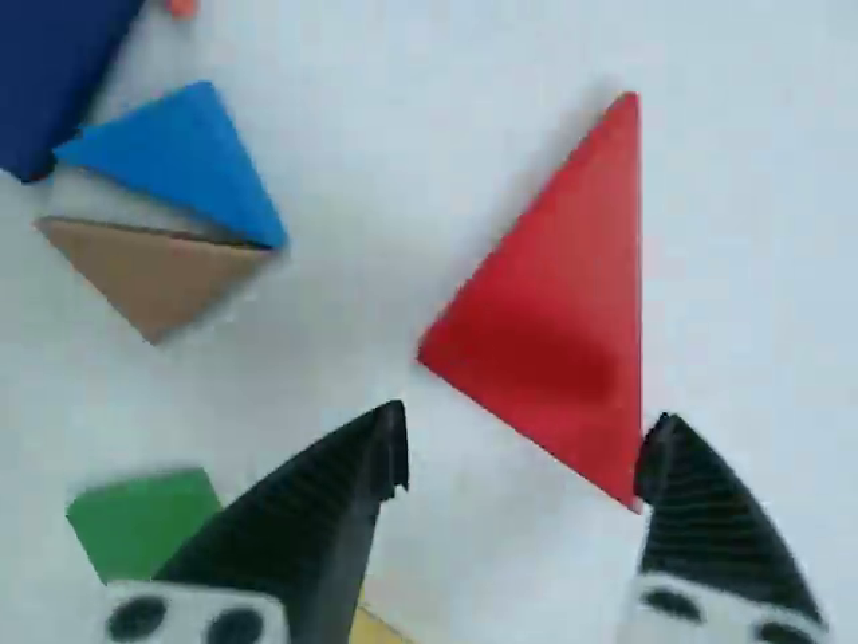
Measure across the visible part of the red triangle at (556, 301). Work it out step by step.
Physical span ~ 4.3 cm
Endpoints: (449, 302), (639, 301)
Apparent span = sqrt((639 - 449)**2 + (302 - 301)**2) = 190 px
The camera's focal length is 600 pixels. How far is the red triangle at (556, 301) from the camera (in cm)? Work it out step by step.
Depth = focal length * physical span / apparent span = 600 * 4.3 / 190 = 13.6 cm
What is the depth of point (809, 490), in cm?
15.7
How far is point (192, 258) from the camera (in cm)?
12.8
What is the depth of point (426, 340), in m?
0.14
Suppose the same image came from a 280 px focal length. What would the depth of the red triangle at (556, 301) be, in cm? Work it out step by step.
Depth = focal length * physical span / apparent span = 280 * 4.3 / 190 = 6.3 cm
